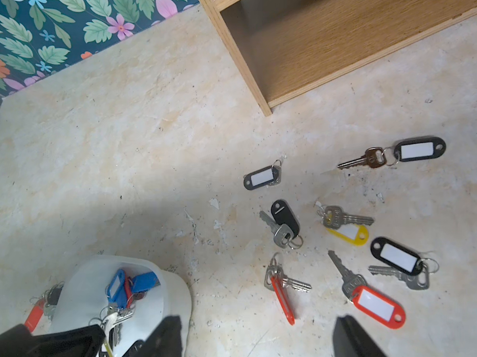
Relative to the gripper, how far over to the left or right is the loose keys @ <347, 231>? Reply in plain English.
Taken left-right from the claw, the loose keys @ <347, 231> is located 0.105 meters to the right.

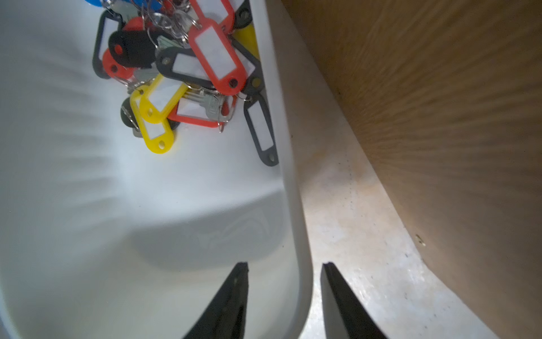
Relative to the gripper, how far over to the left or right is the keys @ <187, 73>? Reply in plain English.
Taken left-right from the claw, the keys @ <187, 73> is located 0.059 meters to the left.

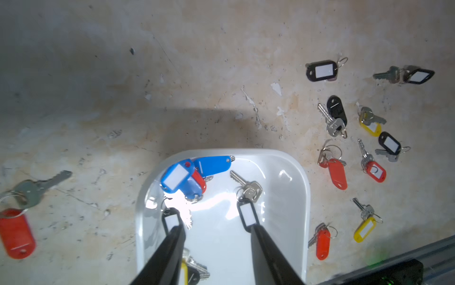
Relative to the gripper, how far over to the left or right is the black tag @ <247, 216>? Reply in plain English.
Taken left-right from the claw, the black tag @ <247, 216> is located 0.034 meters to the right.

